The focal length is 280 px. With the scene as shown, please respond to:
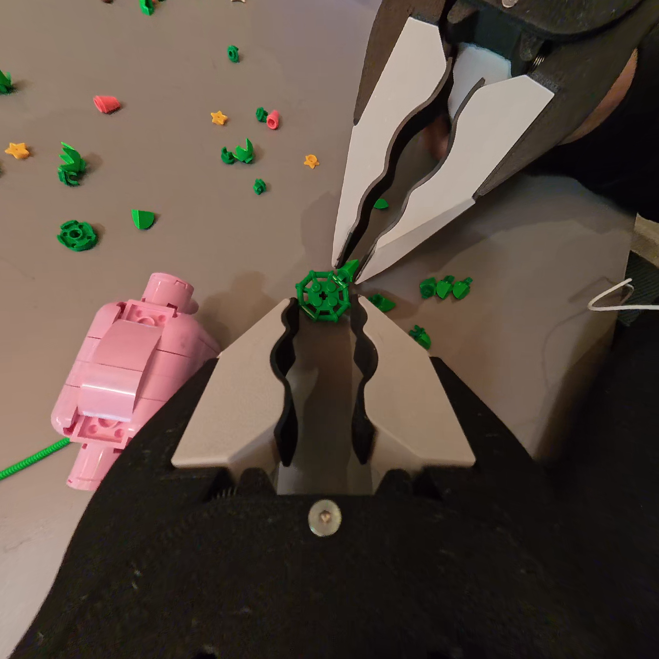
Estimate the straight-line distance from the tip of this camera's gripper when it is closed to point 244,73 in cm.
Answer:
18.2

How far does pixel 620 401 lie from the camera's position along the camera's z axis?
14.5 centimetres

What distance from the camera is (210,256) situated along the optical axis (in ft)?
0.51

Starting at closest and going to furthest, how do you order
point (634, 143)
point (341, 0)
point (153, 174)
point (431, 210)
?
1. point (431, 210)
2. point (153, 174)
3. point (634, 143)
4. point (341, 0)

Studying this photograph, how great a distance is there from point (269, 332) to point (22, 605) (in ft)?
0.47

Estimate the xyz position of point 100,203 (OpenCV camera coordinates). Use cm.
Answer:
(-12.7, -7.0, 15.3)

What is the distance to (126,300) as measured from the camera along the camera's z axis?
143 mm

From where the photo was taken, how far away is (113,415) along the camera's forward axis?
3.41 inches

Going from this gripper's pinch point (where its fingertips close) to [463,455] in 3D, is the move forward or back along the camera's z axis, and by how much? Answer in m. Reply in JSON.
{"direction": "back", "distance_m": 0.088}

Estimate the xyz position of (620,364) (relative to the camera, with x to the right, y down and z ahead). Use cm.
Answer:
(16.9, 2.0, 16.1)

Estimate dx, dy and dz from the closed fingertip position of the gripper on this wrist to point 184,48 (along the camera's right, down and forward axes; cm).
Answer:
(-10.0, -18.0, 3.9)

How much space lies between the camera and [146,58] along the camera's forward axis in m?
0.18

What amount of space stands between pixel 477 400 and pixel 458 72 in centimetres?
14.2

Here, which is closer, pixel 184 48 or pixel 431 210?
pixel 431 210

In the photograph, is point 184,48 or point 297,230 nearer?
point 297,230

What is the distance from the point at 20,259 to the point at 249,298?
11.2 centimetres

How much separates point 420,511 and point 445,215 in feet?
0.37

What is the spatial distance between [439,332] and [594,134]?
0.557 feet

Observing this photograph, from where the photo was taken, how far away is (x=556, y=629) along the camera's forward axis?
1.52 inches

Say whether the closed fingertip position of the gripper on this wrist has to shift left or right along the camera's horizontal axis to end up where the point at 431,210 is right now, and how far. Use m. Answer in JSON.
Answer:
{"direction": "right", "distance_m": 0.045}

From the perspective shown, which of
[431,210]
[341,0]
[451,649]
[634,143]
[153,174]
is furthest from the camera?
[341,0]

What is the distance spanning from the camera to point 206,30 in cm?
19.9

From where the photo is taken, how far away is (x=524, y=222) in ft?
0.67

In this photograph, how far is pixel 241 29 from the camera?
20.6 centimetres

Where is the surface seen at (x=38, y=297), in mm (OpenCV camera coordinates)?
(-143, -16, 136)

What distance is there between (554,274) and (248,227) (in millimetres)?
213

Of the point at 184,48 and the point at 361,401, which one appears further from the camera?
the point at 184,48
